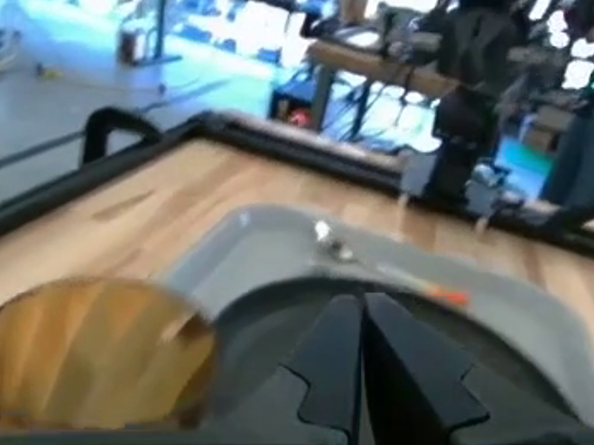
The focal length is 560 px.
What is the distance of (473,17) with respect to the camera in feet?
1.779

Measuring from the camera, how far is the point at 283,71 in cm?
406.3

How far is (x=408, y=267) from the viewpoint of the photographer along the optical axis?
0.582 meters

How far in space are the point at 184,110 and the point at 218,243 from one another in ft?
10.324

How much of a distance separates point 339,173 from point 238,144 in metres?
0.149

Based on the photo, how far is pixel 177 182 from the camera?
0.640 meters

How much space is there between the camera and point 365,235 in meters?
0.601

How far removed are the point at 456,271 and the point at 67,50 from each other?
4.325 meters

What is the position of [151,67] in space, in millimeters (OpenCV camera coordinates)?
(-1101, -1174, 4215)

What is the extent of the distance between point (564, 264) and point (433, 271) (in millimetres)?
217

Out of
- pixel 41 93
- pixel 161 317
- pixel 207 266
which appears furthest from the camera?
pixel 41 93

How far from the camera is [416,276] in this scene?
0.576 meters

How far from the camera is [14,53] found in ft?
12.387

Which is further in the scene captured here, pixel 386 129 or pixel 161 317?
pixel 386 129

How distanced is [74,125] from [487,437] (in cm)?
333.6

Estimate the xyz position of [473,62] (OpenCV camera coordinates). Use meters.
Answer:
(0.161, -0.146, 0.502)

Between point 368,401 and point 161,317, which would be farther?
point 161,317

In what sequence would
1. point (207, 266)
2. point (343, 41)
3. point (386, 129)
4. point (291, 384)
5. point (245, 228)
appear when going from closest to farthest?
point (291, 384) < point (207, 266) < point (245, 228) < point (343, 41) < point (386, 129)

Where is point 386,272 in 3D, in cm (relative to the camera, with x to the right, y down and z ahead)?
(9.1, 5.2, 56.6)

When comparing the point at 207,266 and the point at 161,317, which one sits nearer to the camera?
the point at 161,317

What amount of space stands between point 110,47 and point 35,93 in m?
1.175

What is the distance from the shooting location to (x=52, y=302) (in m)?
0.243

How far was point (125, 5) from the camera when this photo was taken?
4148 mm
